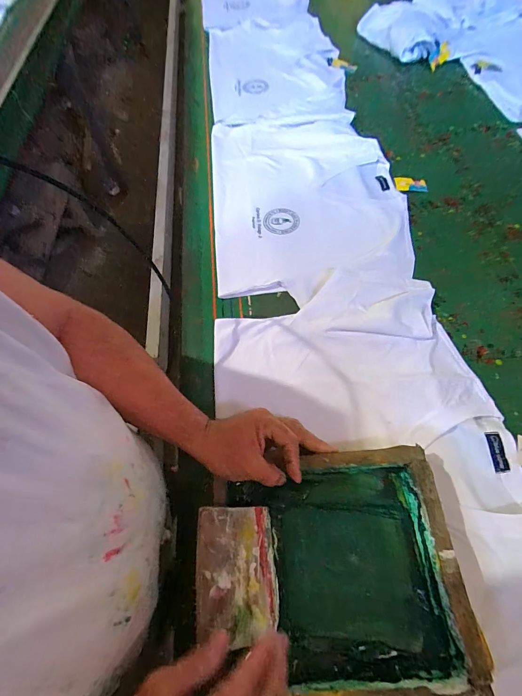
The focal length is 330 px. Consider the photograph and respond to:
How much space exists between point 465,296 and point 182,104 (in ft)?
2.823

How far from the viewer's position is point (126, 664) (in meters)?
0.308

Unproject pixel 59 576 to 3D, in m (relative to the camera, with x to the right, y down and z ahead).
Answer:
(-0.146, 0.165, 0.239)

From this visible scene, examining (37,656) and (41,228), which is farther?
(41,228)

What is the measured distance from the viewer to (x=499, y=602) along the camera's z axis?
14.25 inches

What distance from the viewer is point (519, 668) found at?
334 millimetres

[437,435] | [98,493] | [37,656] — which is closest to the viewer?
[37,656]

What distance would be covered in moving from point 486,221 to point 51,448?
0.796 m

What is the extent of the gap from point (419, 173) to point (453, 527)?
688mm

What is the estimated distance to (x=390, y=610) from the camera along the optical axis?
371 millimetres

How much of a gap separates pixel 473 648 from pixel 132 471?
0.374 m

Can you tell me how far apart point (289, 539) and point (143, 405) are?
0.248 m

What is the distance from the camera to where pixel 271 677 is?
0.262m

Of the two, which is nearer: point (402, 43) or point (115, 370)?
point (115, 370)

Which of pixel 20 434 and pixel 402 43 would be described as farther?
pixel 402 43

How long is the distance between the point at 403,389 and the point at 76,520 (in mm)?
427

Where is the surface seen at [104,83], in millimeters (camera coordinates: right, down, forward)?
(-907, -1533, 1906)

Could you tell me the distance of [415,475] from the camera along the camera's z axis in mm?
396

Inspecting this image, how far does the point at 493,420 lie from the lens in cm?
46.2

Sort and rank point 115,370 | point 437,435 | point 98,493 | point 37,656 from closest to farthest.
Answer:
point 37,656
point 98,493
point 115,370
point 437,435

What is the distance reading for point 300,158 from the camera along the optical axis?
761 millimetres

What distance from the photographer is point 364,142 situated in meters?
0.739

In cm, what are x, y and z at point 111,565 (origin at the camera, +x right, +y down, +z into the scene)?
(-12.6, 18.3, 27.8)
